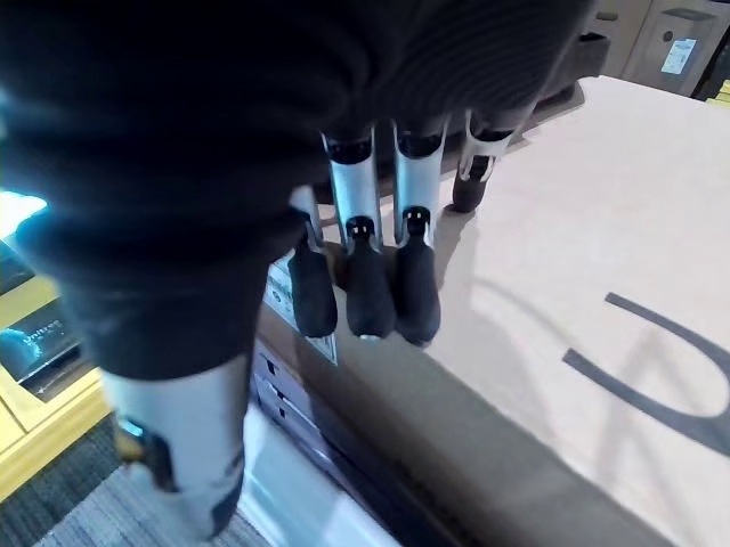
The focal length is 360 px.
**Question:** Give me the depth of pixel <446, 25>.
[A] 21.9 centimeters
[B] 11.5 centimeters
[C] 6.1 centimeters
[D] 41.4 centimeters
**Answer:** C

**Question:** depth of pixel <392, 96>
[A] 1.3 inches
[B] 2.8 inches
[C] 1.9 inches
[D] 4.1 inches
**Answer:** B

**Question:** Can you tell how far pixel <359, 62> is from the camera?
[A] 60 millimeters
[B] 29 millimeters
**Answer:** A

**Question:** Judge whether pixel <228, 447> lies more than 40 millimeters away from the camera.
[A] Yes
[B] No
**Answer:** A

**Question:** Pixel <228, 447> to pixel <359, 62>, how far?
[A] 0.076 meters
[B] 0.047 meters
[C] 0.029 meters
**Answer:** A

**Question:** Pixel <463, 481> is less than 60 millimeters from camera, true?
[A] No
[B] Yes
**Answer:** A

